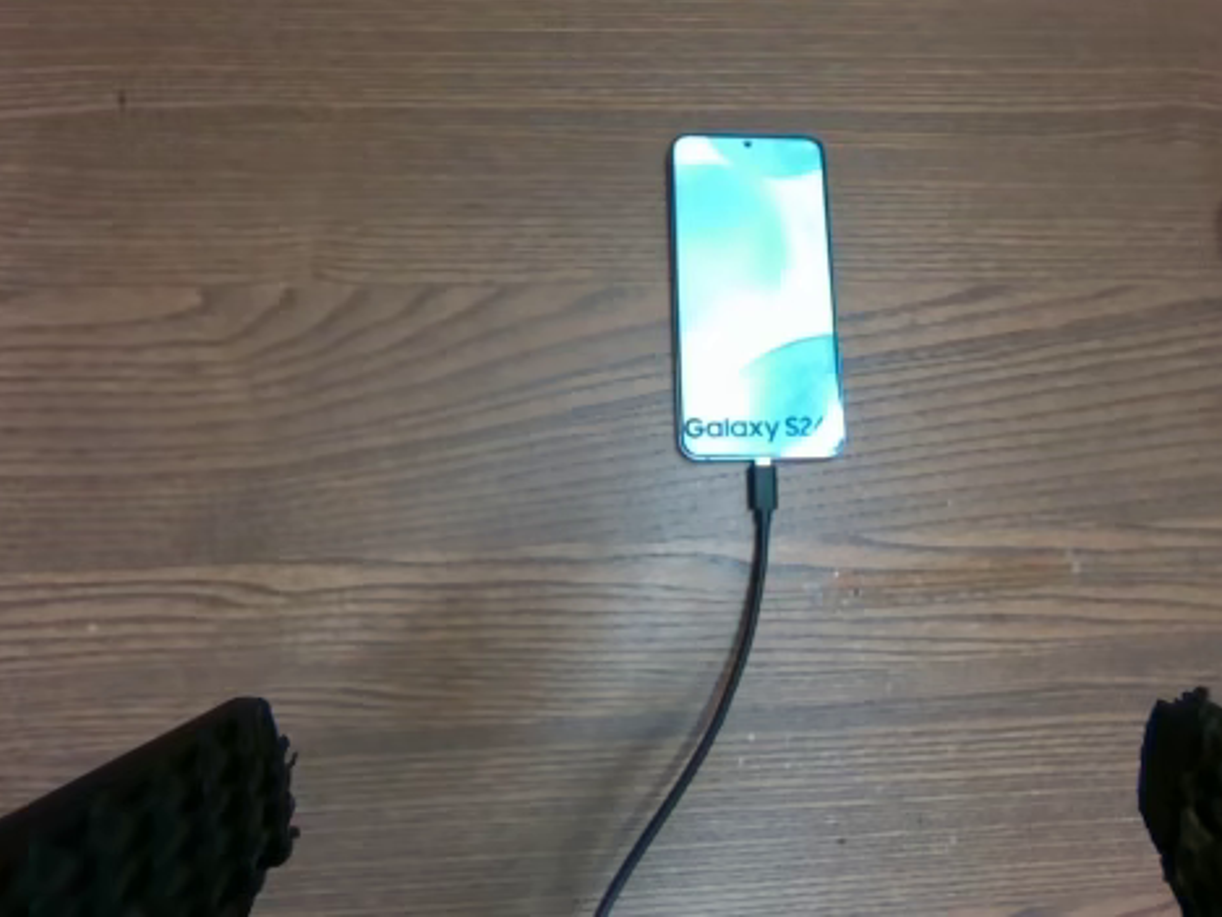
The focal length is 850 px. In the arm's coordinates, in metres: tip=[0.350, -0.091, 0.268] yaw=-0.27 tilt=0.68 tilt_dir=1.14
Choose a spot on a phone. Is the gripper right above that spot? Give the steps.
Phone: pixel (758, 364)
Going straight down, the gripper lands at: (607, 665)
Offset right in the picture ≈ 0.063 m
Offset up in the picture ≈ 0.135 m
Picture right, in the arm's axes = (cos(yaw), sin(yaw)) = (cos(-0.27), sin(-0.27)) = (0.964, -0.267)
Picture up, in the arm's axes = (-sin(yaw), cos(yaw)) = (0.267, 0.964)
Move = offset right × picture right + offset up × picture up = 0.063 × (0.964, -0.267) + 0.135 × (0.267, 0.964) = (0.097, 0.113) m
Goal = tip + move = (0.350, -0.091) + (0.097, 0.113) = (0.447, 0.022) m
Distance to move = √(0.097² + 0.113²) = 0.149 m
Lined up (within 0.02 m)? 0.149 ≥ 0.02, so no
